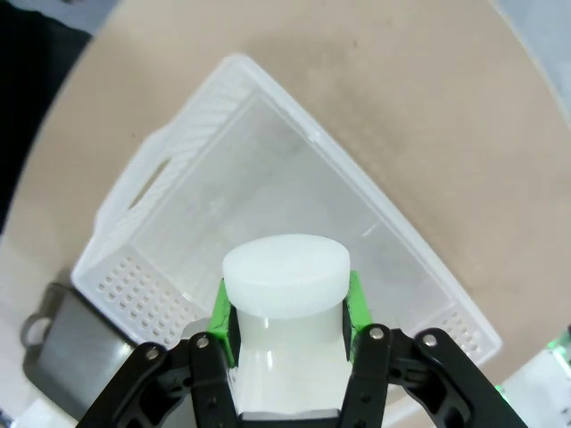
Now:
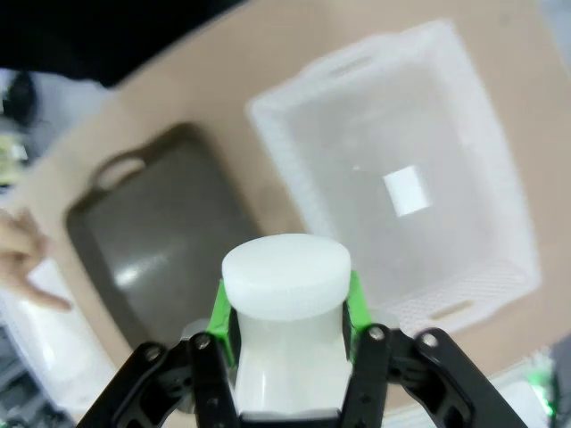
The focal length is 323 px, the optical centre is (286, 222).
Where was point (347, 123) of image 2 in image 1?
[192, 228]
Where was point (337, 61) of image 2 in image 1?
[117, 197]
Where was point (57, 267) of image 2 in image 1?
[45, 405]
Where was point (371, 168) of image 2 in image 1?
hidden
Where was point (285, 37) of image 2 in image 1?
[88, 151]
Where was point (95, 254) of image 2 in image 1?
[62, 394]
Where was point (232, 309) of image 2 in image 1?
on the gripper
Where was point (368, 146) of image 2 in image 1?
[229, 245]
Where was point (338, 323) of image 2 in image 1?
moved
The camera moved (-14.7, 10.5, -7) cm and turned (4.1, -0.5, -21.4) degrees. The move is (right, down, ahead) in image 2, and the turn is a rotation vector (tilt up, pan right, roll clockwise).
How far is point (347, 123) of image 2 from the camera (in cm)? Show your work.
Same point in image 1: (192, 228)
Lens distortion: small
With the camera's turn undone = (192, 228) rotated by (-4.1, 0.5, 21.4) degrees = (195, 216)
Disparity in x = 195 − 347 = -152 px
Pixels from centre = 195 − 286 = -91 px
Depth = (focal length × move right − pixels from centre × move ahead) ÷ disparity = (323 × (-14.7) − (-91) × (-7)) ÷ (-152) = (-4748.1 − 637) ÷ (-152) = -5385.1 ÷ (-152) = 35.4 cm
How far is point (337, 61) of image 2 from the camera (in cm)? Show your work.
Same point in image 1: (117, 197)
Lens distortion: too large to triangulate
Estimated depth ≈ 26.9 cm
